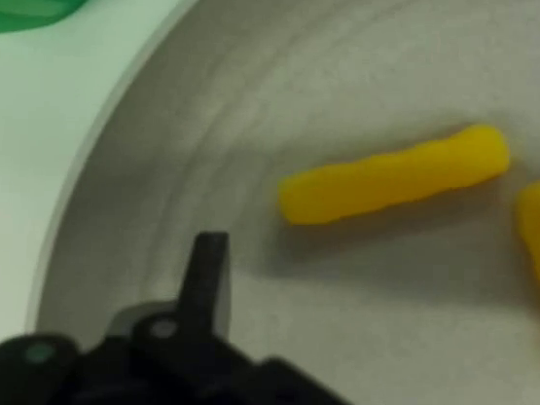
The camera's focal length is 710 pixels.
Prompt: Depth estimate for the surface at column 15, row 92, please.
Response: Looks like 7.8 in.

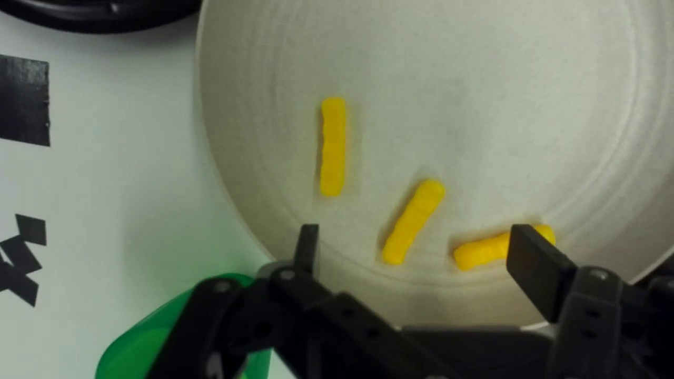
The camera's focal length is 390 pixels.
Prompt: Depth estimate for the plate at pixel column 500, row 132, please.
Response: Looks like 8.1 in.

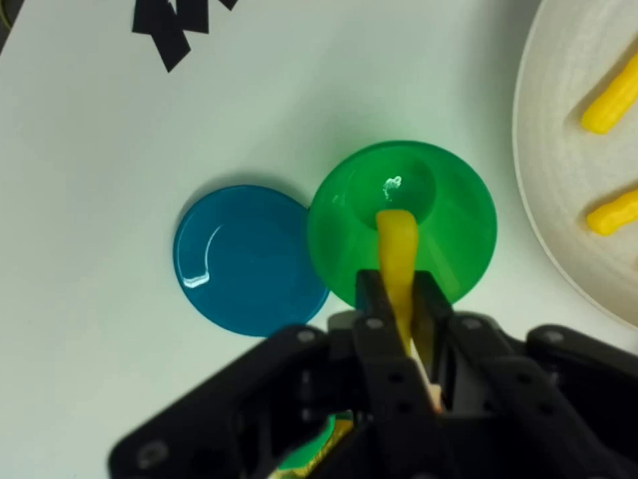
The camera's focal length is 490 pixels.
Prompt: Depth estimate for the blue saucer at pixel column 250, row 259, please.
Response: Looks like 11.8 in.

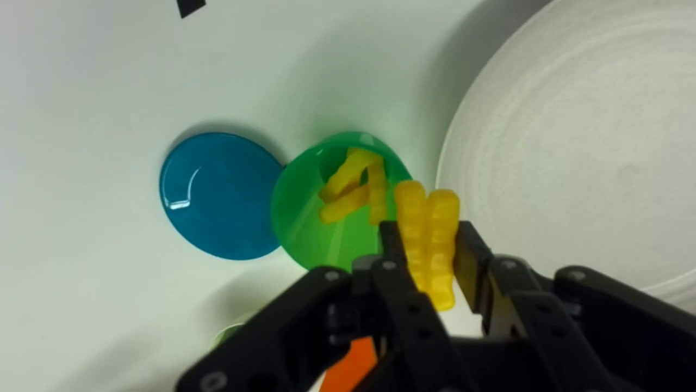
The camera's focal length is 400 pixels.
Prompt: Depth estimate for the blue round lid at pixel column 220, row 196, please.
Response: Looks like 11.4 in.

